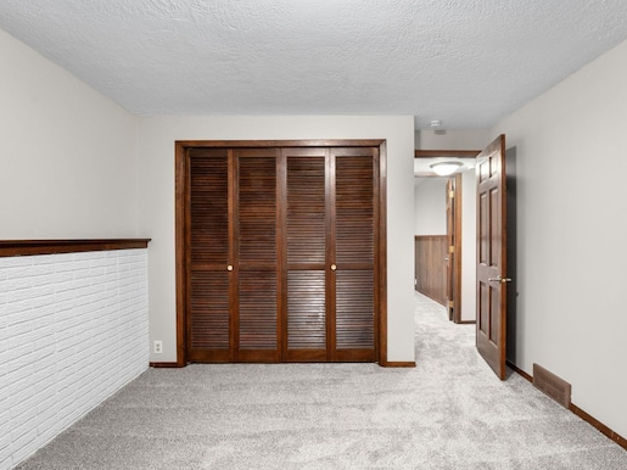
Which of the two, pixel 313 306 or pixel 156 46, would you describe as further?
pixel 313 306

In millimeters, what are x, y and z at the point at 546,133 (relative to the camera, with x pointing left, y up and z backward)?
(-1784, 778, -2859)

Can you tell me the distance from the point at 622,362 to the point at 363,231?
6.76 feet

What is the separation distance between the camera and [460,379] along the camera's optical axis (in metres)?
3.08

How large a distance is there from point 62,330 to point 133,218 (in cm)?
127

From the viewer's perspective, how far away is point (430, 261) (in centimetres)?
744

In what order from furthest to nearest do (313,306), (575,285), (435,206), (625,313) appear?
(435,206)
(313,306)
(575,285)
(625,313)

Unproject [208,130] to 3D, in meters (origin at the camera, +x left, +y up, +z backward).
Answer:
(0.94, 0.94, -3.49)

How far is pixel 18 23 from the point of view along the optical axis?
6.66 ft

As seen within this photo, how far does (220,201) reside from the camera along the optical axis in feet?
11.6

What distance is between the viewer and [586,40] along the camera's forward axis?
2.08m

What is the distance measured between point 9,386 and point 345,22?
2530 millimetres

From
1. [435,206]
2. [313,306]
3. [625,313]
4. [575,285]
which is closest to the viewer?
[625,313]

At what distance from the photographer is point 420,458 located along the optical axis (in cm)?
199

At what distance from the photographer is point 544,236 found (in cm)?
287

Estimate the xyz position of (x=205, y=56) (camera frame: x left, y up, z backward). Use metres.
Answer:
(0.65, 1.07, -2.33)

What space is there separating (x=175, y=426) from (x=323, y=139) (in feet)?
8.24

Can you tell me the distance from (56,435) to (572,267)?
3.47m

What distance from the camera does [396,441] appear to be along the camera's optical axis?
85.0 inches

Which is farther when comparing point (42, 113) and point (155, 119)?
point (155, 119)

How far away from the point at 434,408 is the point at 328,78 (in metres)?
2.38

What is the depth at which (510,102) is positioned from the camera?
10.1 feet

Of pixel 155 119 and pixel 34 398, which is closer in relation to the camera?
pixel 34 398
